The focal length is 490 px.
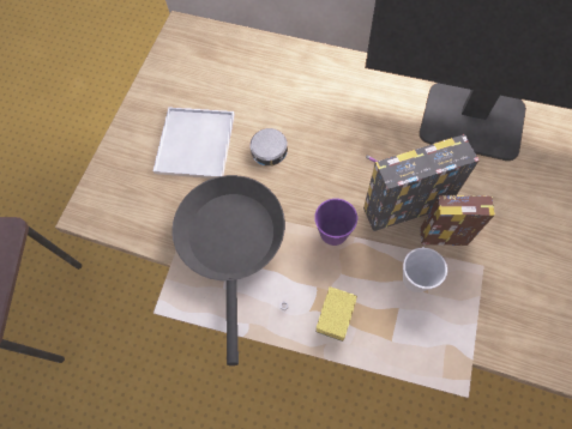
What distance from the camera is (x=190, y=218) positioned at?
1072 millimetres

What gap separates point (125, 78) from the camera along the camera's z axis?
7.859ft

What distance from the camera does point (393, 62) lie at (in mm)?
1049

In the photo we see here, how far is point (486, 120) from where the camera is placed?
1.14m

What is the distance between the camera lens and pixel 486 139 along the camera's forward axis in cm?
112.3

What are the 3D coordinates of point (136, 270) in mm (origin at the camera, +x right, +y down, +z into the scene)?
(-621, 230, 1999)

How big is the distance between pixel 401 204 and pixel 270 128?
0.36m

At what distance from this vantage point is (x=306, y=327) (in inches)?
38.54

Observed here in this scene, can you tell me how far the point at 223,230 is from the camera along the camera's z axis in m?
1.06

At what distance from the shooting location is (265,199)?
1.07 metres

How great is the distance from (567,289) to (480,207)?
0.923 feet

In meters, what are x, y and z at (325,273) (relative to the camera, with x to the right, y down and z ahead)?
(0.082, 0.123, 1.022)

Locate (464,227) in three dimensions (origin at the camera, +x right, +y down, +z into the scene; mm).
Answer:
(338, 24, 943)

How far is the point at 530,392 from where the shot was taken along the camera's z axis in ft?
5.78

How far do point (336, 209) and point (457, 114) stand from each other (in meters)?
0.39
